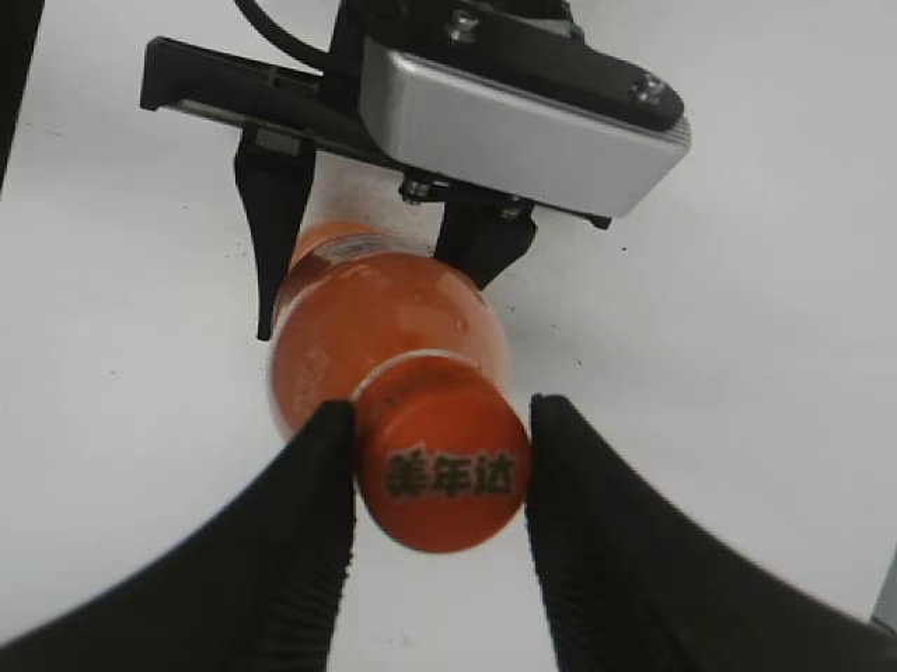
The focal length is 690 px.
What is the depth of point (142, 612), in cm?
6.4
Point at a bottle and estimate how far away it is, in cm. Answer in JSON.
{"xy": [381, 328], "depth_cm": 13.9}
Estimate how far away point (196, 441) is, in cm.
34.2
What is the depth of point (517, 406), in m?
0.382
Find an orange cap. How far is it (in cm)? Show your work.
Pixel: (443, 444)
Opposite edges: (443, 356), (443, 552)
Apparent span = 552 - 356 = 196 px
Physical span ~ 3.3 cm
Depth = focal length * physical span / apparent span = 690 * 3.3 / 196 = 11.6 cm
